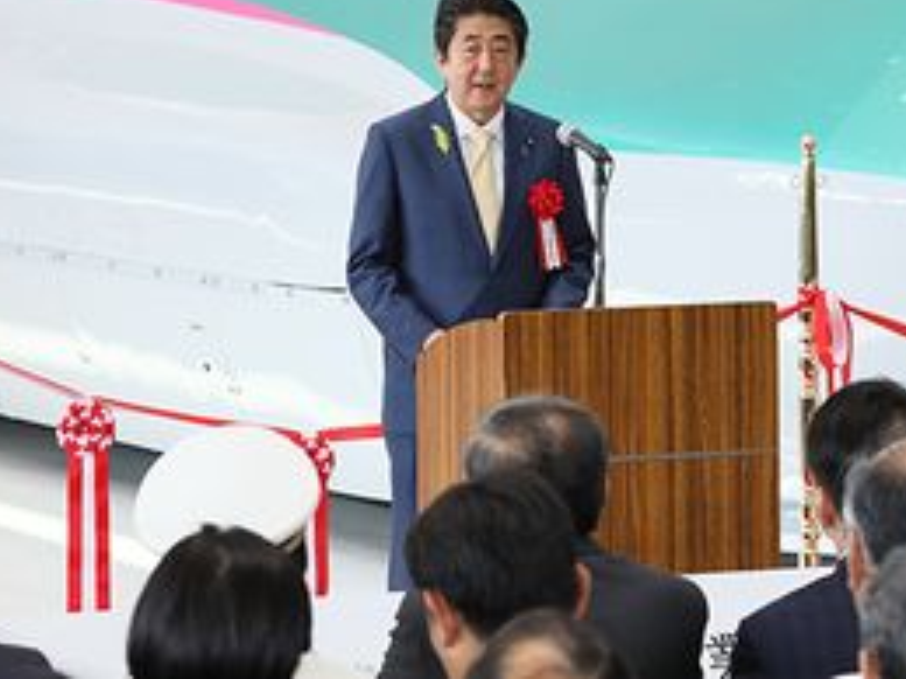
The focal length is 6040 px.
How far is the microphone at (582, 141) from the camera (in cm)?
1055.5
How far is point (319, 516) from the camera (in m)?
11.641
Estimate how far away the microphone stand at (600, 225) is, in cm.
1086.3
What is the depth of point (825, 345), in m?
11.812
